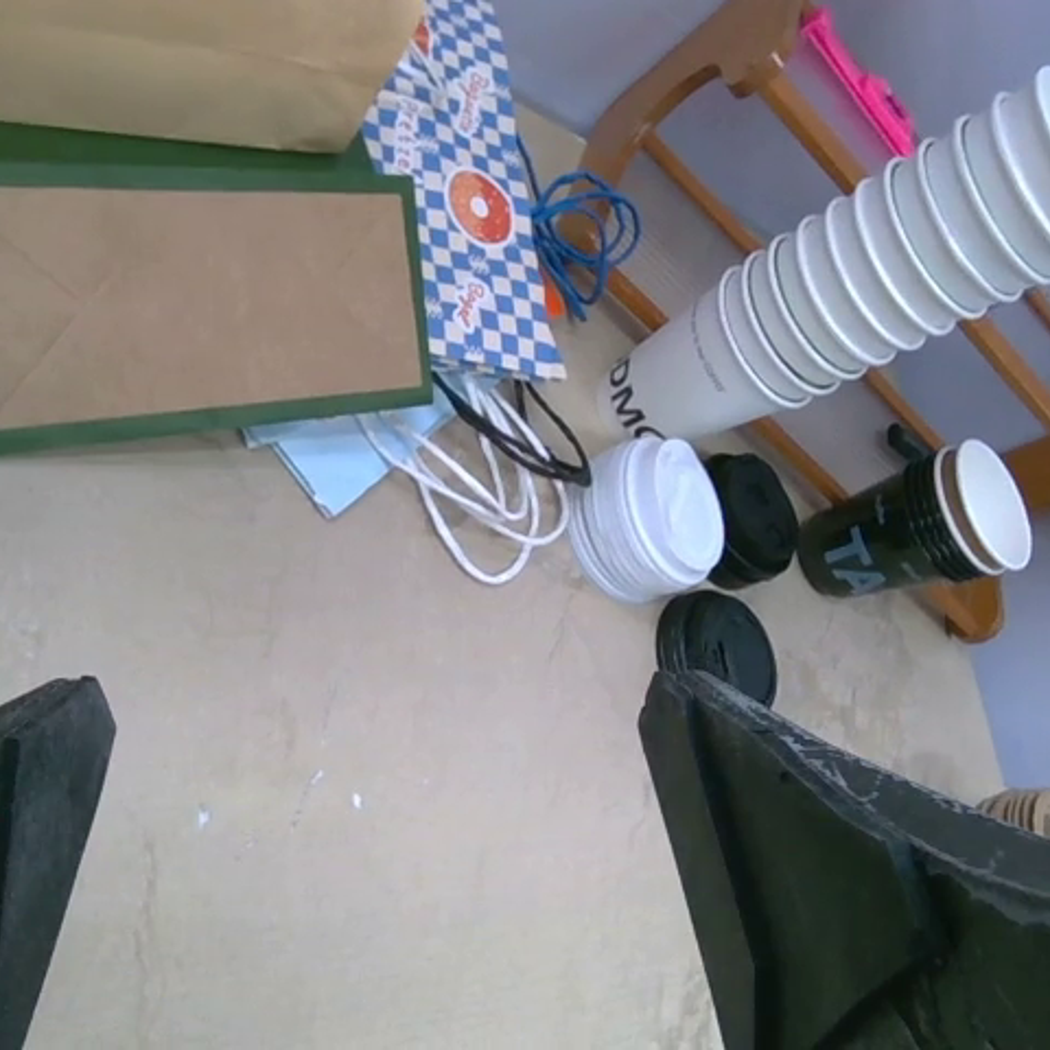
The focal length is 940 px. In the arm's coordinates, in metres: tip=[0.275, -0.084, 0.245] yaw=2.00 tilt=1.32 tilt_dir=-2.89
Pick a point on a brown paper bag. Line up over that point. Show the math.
Brown paper bag: at (206, 71)
Going straight down, the gripper lands at: (2, 840)
Gap right in the picture ≈ 0.002 m
Gap up in the picture ≈ 0.290 m
Picture right, in the arm's axes = (cos(yaw), sin(yaw)) = (cos(2.00), sin(2.00)) = (-0.416, 0.909)
Picture up, in the arm's axes = (-sin(yaw), cos(yaw)) = (-0.909, -0.416)
Move = gap right × picture right + gap up × picture up = 0.002 × (-0.416, 0.909) + 0.290 × (-0.909, -0.416) = (-0.264, -0.119) m
Goal = tip + move = (0.275, -0.084) + (-0.264, -0.119) = (0.011, -0.203) m
Distance to move = √((-0.264)² + (-0.119)²) = 0.290 m
Lined up before moving (within 0.02 m)? 0.290 ≥ 0.02, so no
